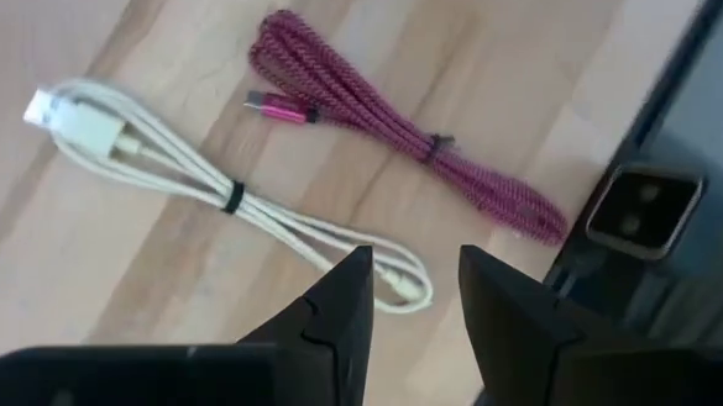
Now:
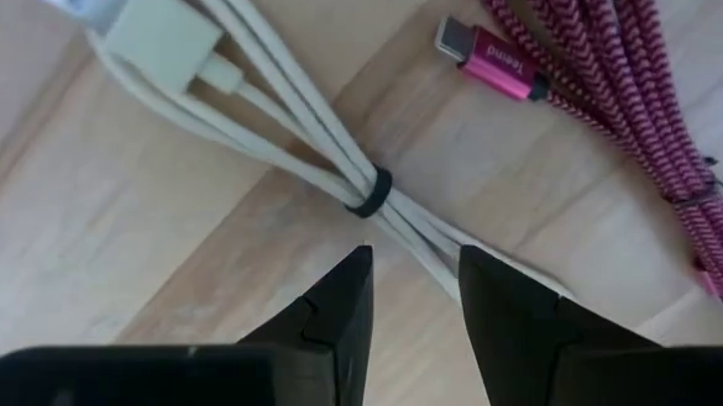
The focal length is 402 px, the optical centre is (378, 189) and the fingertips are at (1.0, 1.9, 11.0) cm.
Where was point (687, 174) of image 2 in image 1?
[417, 143]
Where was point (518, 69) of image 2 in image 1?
[296, 108]
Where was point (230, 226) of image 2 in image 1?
[153, 241]
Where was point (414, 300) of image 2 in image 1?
[295, 275]
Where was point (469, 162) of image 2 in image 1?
[295, 169]
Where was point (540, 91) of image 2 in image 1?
[314, 117]
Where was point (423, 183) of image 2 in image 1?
[273, 189]
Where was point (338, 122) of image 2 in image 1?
[203, 160]
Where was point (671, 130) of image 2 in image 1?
[389, 117]
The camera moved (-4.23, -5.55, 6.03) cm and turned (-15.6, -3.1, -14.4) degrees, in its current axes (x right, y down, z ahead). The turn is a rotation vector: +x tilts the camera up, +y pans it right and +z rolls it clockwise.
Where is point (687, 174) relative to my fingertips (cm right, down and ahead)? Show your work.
In image 1: (417, 143)
Lens distortion: small
Without the rotation = (417, 143) rotated by (15.6, 3.1, 14.4) degrees = (468, 41)
Parallax in x = 468 − 687 = -219 px
Pixels from centre = 468 − 378 = 90 px
Depth = (focal length × move right − pixels from centre × move ahead) ÷ parallax = (402 × (-4.23) − 90 × 6.03) ÷ (-219) = (-1700.46 − 542.7) ÷ (-219) = -2243.16 ÷ (-219) = 10.2 cm
Right of the camera ≈ 8.0 cm
Down from the camera ≈ -0.4 cm
Offset = (right, down, depth) − fingertips = (8.0, -0.4, 10.2) − (1.0, 1.9, 11.0) = (7.0, -2.3, -0.8) cm
If I closed now, would that point be between the fingertips? no
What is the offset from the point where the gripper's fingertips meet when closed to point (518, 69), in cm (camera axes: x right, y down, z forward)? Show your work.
In image 1: (296, 108)
Lens distortion: small
Without the rotation = (296, 108) rotated by (15.6, 3.1, 14.4) degrees = (350, -31)
Parallax in x = 350 − 518 = -168 px
Pixels from centre = 350 − 378 = -28 px
Depth = (focal length × move right − pixels from centre × move ahead) ÷ parallax = (402 × (-4.23) − (-28) × 6.03) ÷ (-168) = (-1700.46 − (-168.84)) ÷ (-168) = -1531.62 ÷ (-168) = 9.1 cm
Right of the camera = (x − centre x) × depth ÷ focal length = (518 − 378) × 9.1 ÷ 402 = 3.2 cm
Down from the camera = (y − centre y) × depth ÷ focal length = (69 − 189) × 9.1 ÷ 402 = -2.7 cm
Offset = (right, down, depth) − fingertips = (3.2, -2.7, 9.1) − (1.0, 1.9, 11.0) = (2.2, -4.6, -1.9) cm
If I closed now, would that point be between the fingertips? no
